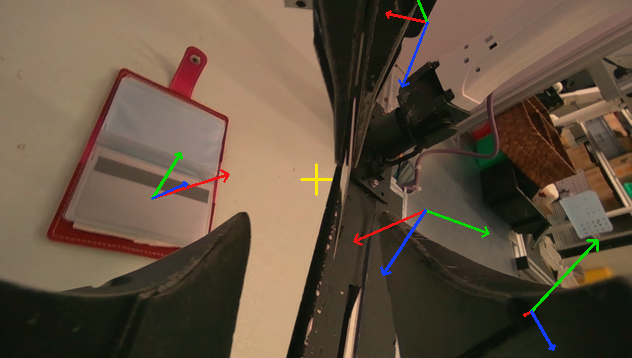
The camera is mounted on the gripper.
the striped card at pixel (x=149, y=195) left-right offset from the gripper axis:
127 mm to the left.
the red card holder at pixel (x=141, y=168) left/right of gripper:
Left.
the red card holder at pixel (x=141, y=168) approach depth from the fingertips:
85 mm.
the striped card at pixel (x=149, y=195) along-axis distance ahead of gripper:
65 mm.
